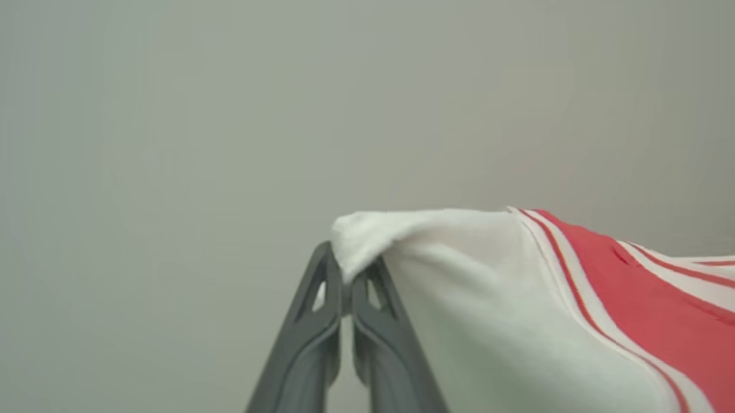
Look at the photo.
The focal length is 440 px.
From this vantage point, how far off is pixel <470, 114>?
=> approx. 38.8 cm
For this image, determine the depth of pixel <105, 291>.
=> approx. 33.4 cm
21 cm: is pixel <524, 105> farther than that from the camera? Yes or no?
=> yes
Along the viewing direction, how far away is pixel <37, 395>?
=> approx. 33.9 cm
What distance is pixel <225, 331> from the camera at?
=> approx. 37.8 cm
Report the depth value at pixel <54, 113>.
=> approx. 30.4 cm
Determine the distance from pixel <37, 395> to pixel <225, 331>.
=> approx. 16.9 cm
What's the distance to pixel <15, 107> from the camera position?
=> approx. 29.7 cm
